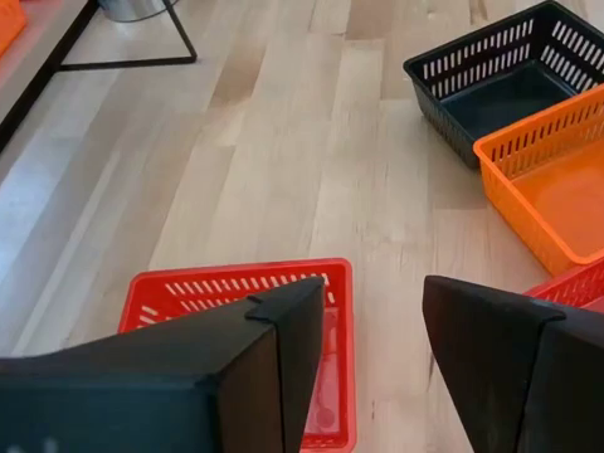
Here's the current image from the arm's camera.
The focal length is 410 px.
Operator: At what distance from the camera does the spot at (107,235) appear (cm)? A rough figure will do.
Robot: 41
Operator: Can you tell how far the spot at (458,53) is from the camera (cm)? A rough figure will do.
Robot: 39
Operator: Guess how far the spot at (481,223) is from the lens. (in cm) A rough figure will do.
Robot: 33
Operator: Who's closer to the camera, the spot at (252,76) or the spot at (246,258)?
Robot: spot at (246,258)
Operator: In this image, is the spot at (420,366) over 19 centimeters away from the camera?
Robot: yes
